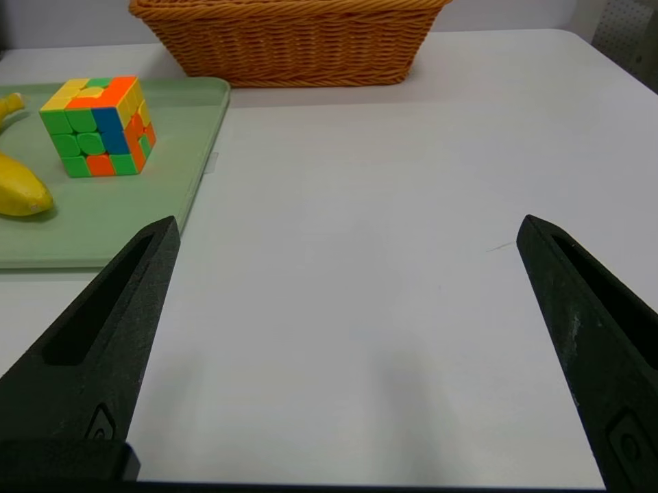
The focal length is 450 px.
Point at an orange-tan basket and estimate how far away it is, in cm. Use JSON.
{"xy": [260, 43], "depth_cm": 41.3}
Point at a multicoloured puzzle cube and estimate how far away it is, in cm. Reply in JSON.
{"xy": [93, 114], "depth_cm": 30.2}
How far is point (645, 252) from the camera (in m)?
0.257
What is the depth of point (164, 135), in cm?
38.1
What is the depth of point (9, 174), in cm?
28.9
